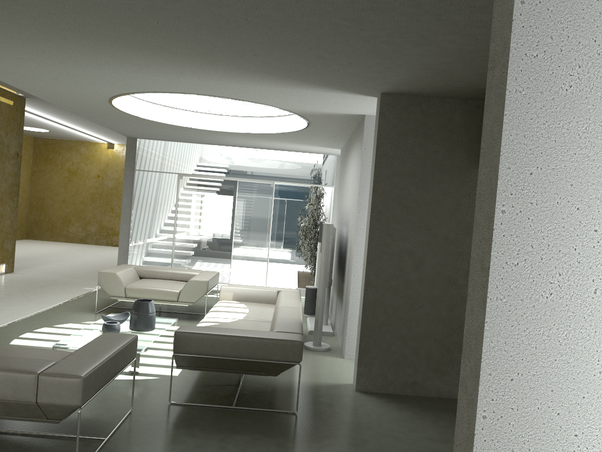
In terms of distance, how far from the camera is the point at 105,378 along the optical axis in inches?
127

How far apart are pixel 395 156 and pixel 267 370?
2168 mm

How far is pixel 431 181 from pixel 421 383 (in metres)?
1.84

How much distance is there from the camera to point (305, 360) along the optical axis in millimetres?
5587

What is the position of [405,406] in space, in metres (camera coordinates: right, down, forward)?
(0.89, 1.54, 4.45)

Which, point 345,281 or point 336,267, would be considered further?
point 336,267

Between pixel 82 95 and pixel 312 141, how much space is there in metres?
3.45

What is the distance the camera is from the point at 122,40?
3771 millimetres

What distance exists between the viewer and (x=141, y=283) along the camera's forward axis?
23.6 ft

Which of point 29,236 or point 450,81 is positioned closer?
point 450,81

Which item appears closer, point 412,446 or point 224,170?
point 412,446

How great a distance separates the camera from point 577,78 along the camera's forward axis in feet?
5.74

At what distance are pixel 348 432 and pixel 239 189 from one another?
6416 mm

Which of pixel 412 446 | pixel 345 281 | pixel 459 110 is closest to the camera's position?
pixel 412 446

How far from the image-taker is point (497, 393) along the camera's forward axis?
1.77 meters

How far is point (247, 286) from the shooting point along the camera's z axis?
6683 mm

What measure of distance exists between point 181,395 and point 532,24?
370cm

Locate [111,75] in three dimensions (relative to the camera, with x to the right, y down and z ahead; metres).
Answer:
(-1.76, -1.40, 4.87)

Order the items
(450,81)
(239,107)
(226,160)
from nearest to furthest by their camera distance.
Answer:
1. (450,81)
2. (239,107)
3. (226,160)

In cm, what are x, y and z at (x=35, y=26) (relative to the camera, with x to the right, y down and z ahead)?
(-184, -138, 363)

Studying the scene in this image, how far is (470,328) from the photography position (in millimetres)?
1907

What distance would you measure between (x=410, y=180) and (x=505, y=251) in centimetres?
300

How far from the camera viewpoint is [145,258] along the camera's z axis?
9716 millimetres
